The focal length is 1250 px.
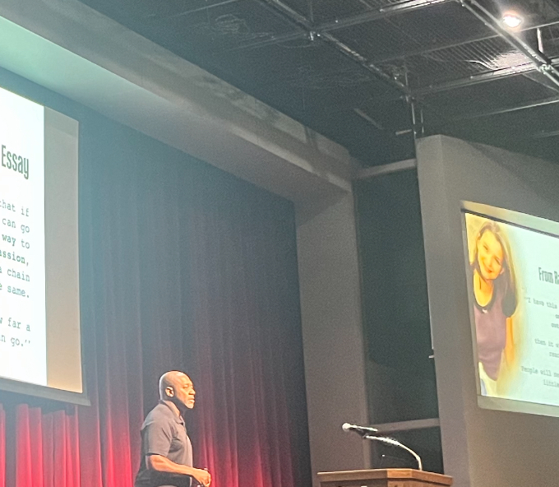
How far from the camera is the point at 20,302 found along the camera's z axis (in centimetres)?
744

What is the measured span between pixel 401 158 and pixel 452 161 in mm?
961

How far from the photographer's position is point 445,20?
885cm

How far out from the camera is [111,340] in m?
8.64

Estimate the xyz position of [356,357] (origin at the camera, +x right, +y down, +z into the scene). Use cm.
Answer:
(64, 95, 1043)

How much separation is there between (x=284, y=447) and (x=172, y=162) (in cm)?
250

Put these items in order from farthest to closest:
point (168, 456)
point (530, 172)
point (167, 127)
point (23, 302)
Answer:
point (530, 172) → point (167, 127) → point (23, 302) → point (168, 456)

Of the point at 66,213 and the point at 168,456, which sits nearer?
the point at 168,456

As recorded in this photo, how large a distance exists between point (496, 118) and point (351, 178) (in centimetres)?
133

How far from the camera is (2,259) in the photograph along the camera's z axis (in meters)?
7.35

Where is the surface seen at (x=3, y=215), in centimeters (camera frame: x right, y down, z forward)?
(-165, -17, 745)

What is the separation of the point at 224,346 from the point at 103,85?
7.86 ft

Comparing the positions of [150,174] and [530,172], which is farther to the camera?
[530,172]

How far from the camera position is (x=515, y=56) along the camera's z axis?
939cm

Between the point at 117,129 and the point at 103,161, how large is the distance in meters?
0.32

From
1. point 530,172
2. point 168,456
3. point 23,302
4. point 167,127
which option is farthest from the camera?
point 530,172

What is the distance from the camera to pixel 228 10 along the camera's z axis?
8499 millimetres

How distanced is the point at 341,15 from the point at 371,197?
2674 mm

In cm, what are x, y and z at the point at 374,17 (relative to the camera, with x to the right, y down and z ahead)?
(64, -153, 859)

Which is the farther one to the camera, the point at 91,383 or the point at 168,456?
the point at 91,383

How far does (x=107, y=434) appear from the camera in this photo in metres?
8.41

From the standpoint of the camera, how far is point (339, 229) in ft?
35.4

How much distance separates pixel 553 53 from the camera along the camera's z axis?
9.42m
